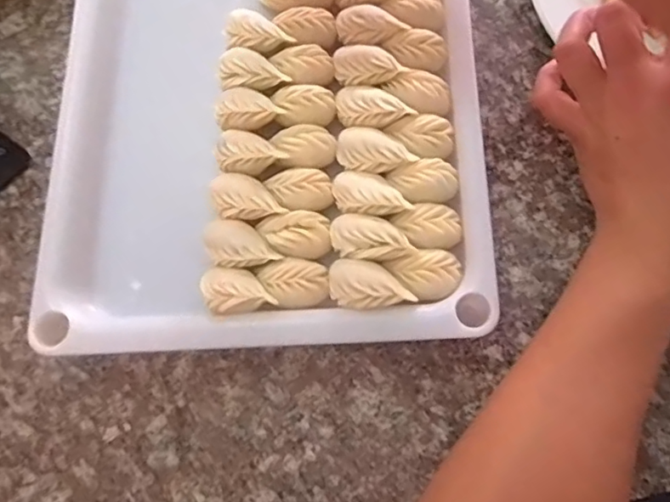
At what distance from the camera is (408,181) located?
329 millimetres

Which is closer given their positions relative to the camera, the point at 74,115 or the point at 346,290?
the point at 346,290

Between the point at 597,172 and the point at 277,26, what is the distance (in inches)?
8.74

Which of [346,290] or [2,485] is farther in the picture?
[2,485]

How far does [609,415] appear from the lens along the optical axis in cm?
27.2

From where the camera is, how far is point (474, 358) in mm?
344

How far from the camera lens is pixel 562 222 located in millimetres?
354

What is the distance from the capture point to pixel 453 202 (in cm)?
33.4

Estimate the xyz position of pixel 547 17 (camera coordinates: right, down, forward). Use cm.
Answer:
(14.6, -15.9, 35.8)

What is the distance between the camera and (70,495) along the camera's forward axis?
36.3 centimetres

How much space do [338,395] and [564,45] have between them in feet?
0.813

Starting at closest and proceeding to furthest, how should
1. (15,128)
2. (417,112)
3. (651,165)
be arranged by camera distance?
1. (651,165)
2. (417,112)
3. (15,128)

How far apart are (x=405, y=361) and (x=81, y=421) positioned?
0.201m

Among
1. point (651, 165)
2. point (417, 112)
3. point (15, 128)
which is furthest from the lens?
point (15, 128)

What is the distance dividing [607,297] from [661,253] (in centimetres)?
3.8

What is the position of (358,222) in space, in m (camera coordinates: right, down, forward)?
(0.015, -0.017, 0.323)

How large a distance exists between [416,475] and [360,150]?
19.4 cm

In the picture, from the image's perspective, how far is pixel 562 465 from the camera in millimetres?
267

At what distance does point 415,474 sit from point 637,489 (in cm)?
12.7

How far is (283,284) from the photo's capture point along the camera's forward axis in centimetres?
32.9

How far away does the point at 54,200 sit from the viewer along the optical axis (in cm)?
35.6

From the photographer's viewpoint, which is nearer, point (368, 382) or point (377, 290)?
point (377, 290)

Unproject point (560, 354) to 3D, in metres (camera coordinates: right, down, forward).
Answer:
(0.118, 0.053, 0.283)
